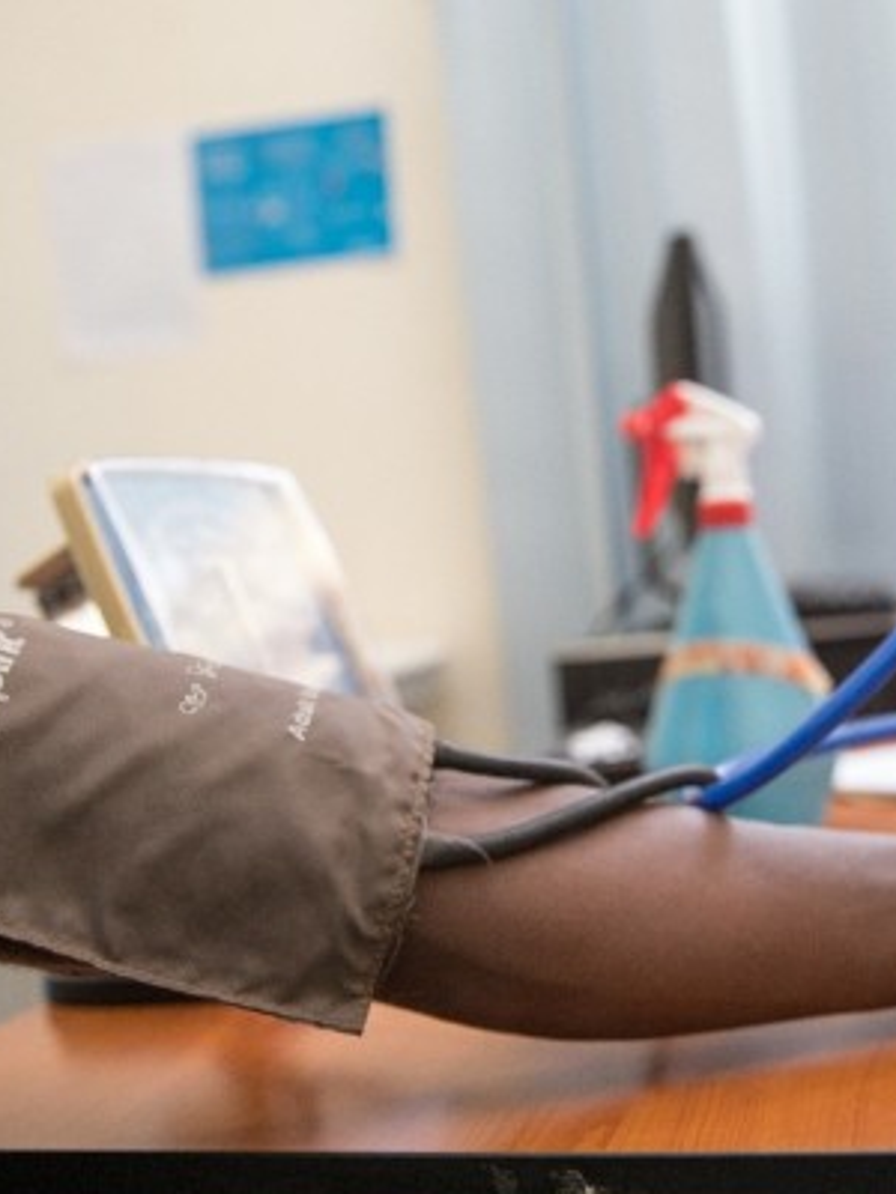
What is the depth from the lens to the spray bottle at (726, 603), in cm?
98.0
